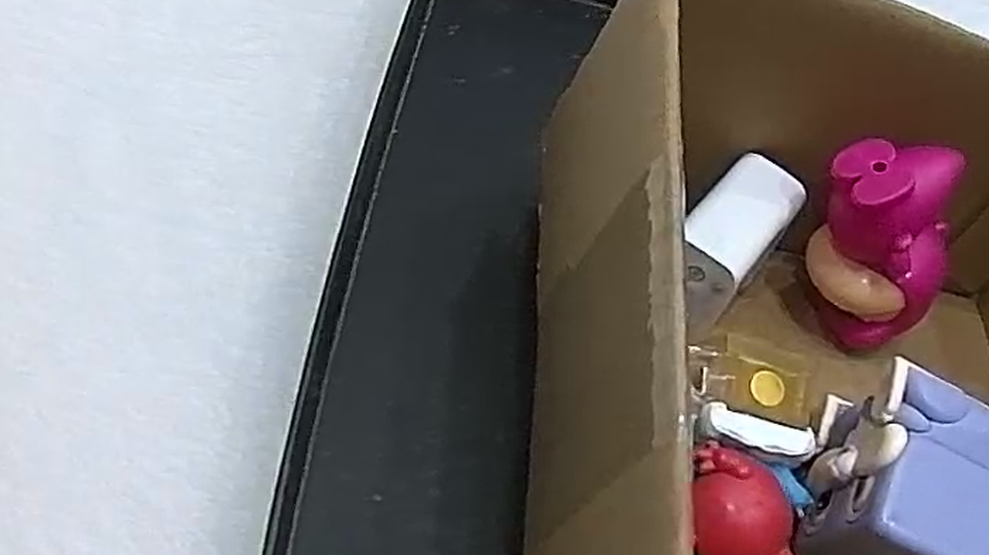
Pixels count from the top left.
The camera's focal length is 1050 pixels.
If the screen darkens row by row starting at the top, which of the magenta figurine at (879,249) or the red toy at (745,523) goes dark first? the magenta figurine
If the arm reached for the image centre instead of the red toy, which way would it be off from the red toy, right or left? left
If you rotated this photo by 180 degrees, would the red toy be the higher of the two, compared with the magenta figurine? yes
